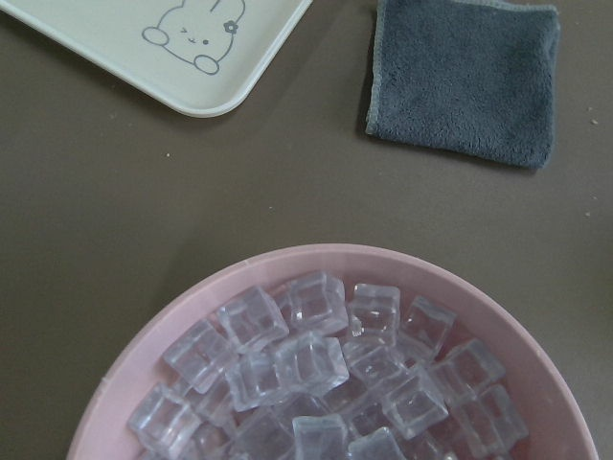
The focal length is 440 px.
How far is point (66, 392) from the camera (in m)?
0.253
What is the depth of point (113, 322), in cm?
26.4
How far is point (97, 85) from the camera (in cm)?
29.7
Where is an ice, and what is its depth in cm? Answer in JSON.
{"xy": [201, 355], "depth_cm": 20.1}
